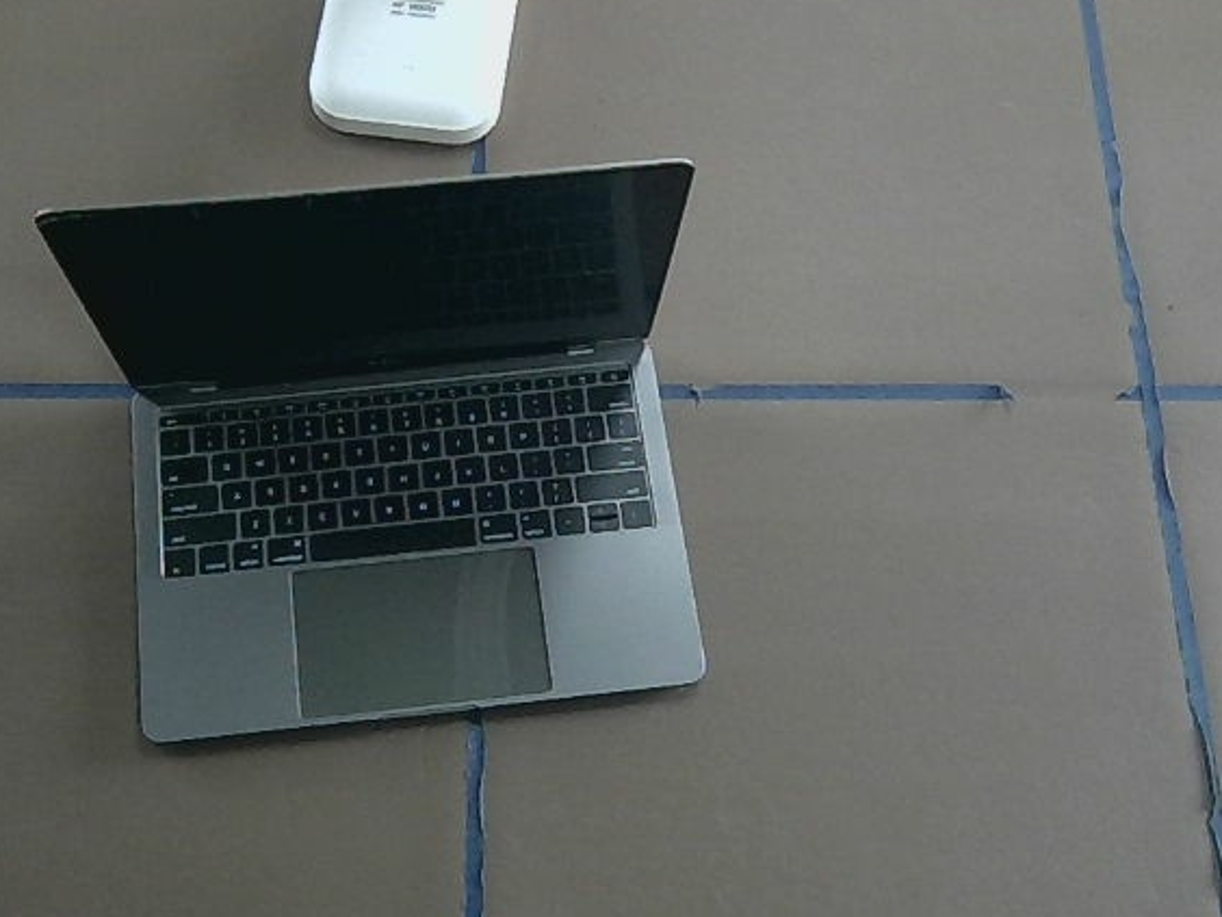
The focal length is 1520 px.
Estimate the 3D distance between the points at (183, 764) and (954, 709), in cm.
42.1
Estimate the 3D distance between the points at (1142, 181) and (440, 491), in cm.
48.8
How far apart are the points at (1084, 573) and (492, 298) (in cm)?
37.6
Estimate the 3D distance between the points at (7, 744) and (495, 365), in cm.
34.7
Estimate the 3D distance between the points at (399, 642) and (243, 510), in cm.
11.9
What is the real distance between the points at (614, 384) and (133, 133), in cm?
35.2
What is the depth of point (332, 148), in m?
0.96
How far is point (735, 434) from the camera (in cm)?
89.2
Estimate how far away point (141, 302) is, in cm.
89.7
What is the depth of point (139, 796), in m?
0.81
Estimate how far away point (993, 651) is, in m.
0.85
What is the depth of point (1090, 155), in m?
0.97
